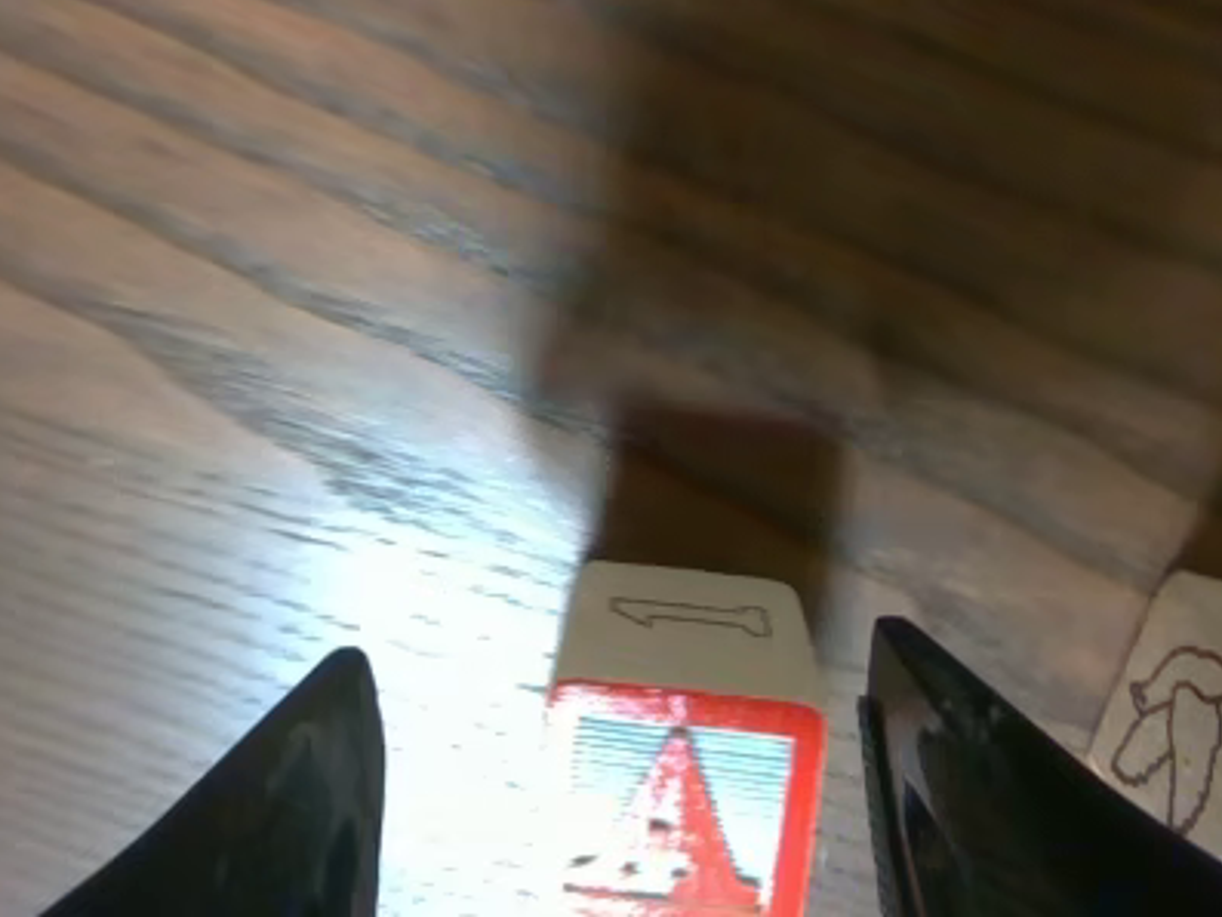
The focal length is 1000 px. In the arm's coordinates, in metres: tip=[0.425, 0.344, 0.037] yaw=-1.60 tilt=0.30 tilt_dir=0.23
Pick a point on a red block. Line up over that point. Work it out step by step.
Red block: at (684, 780)
Spot straight below the gripper: (602, 681)
Error right in the picture ≈ 0.009 m
Error up in the picture ≈ -0.011 m
Picture right, in the arm's axes = (cos(yaw), sin(yaw)) = (cos(-1.60), sin(-1.60)) = (-0.029, -1.000)
Picture up, in the arm's axes = (-sin(yaw), cos(yaw)) = (1.000, -0.029)
Move = error right · picture right + error up · picture up = 0.009 · (-0.029, -1.000) + (-0.011) · (1.000, -0.029) = (-0.011, -0.009) m
Goal = tip + move = (0.425, 0.344) + (-0.011, -0.009) = (0.414, 0.335) m
Distance to move = √((-0.011)² + (-0.009)²) = 0.014 m
Lined up to begin with (within 0.02 m)? 0.014 < 0.02, so yes
